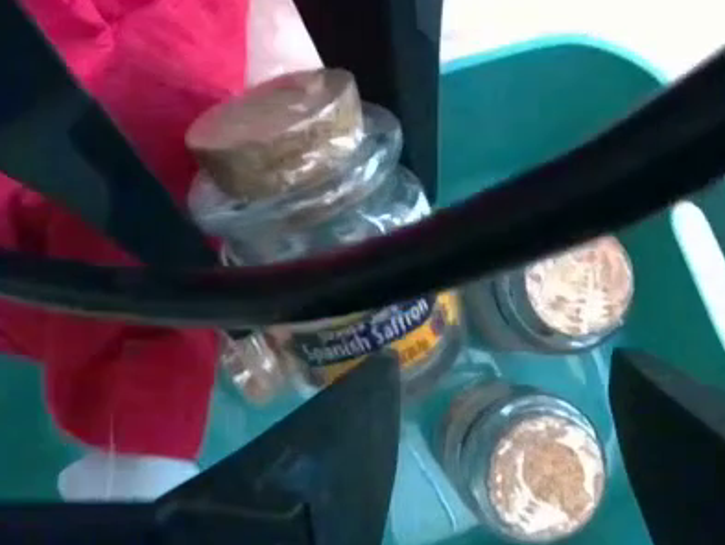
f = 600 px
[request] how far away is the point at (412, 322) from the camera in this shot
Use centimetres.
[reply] About 11.2 centimetres.
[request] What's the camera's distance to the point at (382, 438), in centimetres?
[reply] About 8.6 centimetres.
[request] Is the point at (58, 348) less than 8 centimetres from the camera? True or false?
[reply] False.
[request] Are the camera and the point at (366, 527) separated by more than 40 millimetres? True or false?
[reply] True.
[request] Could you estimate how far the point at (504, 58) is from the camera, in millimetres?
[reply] About 139 millimetres.
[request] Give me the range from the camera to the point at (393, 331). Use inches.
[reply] About 4.4 inches.
